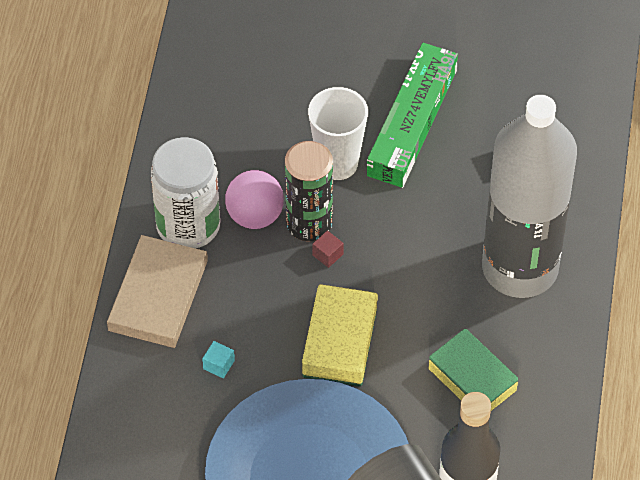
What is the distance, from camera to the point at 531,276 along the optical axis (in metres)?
2.748

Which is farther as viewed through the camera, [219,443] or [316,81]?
[316,81]

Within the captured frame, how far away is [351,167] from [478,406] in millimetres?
491

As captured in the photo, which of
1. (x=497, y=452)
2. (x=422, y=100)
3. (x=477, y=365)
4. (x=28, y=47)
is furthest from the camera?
(x=28, y=47)

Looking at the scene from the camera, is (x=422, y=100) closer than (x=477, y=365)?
No

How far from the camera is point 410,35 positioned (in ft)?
9.786

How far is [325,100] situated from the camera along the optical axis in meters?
2.820

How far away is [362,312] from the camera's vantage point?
273.5 centimetres

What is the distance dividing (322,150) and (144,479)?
412 mm

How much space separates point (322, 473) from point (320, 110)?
17.05 inches

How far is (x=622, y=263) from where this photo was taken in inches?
143.94

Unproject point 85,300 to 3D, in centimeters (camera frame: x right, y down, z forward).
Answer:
(-34.4, 8.9, 362.2)

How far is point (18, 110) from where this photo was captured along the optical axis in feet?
12.479

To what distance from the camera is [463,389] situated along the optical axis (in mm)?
2692

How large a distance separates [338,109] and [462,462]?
1.697 feet

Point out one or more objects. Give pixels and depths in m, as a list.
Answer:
- sponge (339, 335): 2.720 m
- can (308, 190): 2.731 m

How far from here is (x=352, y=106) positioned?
2826 millimetres

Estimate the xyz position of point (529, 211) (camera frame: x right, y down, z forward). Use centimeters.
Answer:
(22.4, -3.0, 263.4)
